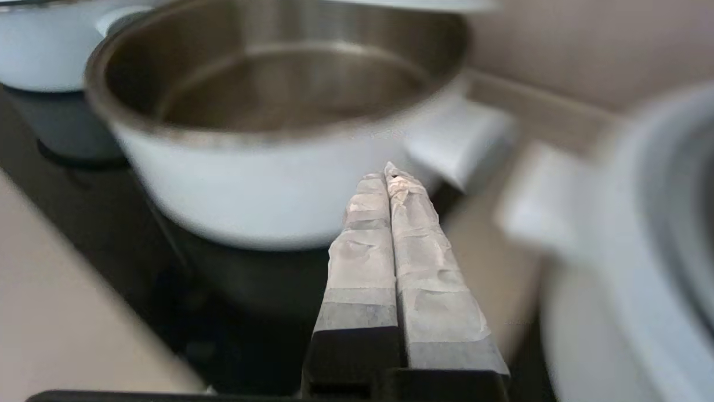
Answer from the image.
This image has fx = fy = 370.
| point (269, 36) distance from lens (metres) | 0.462 |
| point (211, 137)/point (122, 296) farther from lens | point (122, 296) |
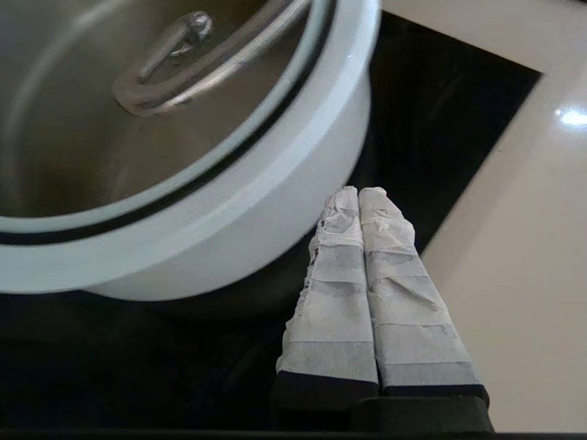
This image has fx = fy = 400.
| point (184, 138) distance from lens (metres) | 0.350 |
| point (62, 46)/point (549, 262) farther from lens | point (62, 46) |
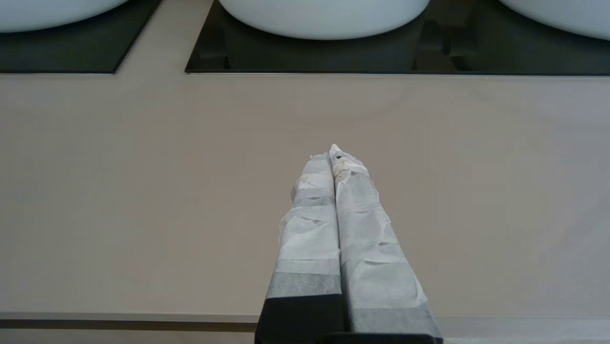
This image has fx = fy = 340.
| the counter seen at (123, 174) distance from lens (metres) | 0.301 |
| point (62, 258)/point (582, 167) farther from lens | point (582, 167) |
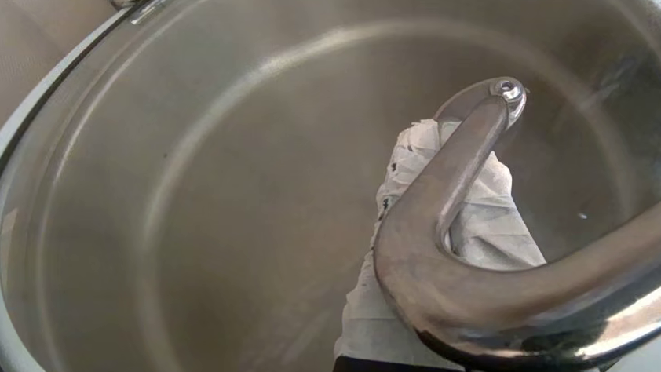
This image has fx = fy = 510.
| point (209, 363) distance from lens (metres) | 0.299 |
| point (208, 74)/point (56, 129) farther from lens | point (208, 74) |
